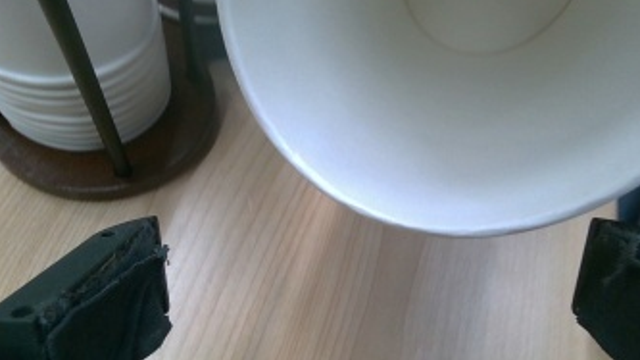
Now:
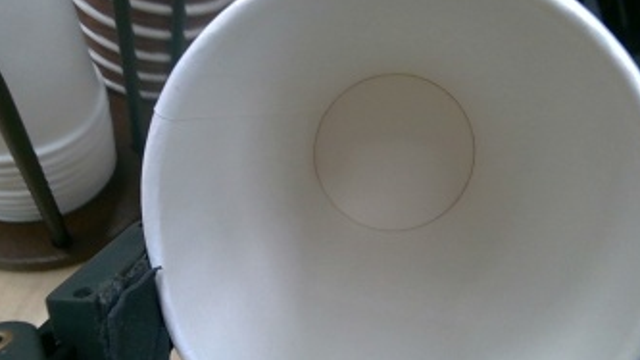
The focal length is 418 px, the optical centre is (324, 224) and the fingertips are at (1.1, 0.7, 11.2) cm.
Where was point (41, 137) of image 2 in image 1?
[100, 57]
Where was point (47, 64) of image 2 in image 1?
out of view
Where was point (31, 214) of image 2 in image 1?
[94, 142]
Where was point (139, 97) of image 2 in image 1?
[193, 23]
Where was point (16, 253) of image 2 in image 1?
[81, 182]
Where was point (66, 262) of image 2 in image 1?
[129, 192]
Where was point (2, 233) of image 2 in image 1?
[67, 163]
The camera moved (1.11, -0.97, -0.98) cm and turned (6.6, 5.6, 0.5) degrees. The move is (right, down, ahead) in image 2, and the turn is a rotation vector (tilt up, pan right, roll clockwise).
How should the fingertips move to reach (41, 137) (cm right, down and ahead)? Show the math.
Same point in image 1: (100, 57)
Lens distortion: small
Without the rotation = (100, 57) rotated by (-6.6, -5.6, -0.5) degrees = (53, 105)
Disparity in y = 105 - 137 = -32 px
Pixels from centre = 105 - 224 = -119 px
Depth = (focal length · move down - pixels from centre · move ahead) / disparity = (418 · (-0.97) - (-119) · (-0.98)) / (-32) = (-405.46 - 116.62) / (-32) = -522.08 / (-32) = 16.3 cm
Right of the camera ≈ -11.2 cm
Down from the camera ≈ -3.4 cm
Offset = (right, down, depth) - fingertips = (-11.2, -3.4, 16.3) - (1.1, 0.7, 11.2) = (-12.3, -4.1, 5.1) cm
Would the fingertips close on that exact spot? no
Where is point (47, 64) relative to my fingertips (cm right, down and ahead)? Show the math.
Same point in image 1: out of view, so can't triangulate
Depth ≈ 14.2 cm
Right of the camera ≈ -9.6 cm
Down from the camera ≈ -5.5 cm
Offset = (right, down, depth) - fingertips = (-9.6, -5.5, 14.2) - (1.1, 0.7, 11.2) = (-10.7, -6.2, 3.0) cm
Would the fingertips close on that exact spot? no
